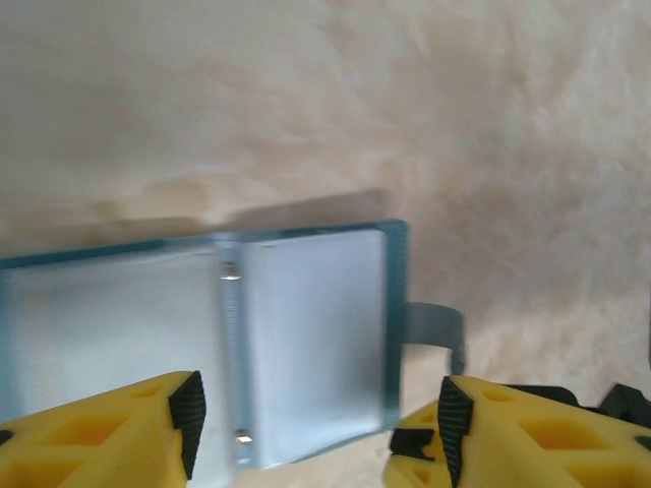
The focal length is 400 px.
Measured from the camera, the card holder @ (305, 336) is 6.5 in away.
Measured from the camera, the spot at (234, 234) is 6.1 in away.
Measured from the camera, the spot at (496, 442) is 2.6 in away.
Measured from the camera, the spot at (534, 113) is 9.8 in away.
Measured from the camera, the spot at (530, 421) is 2.8 in away.
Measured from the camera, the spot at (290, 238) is 6.0 in away.
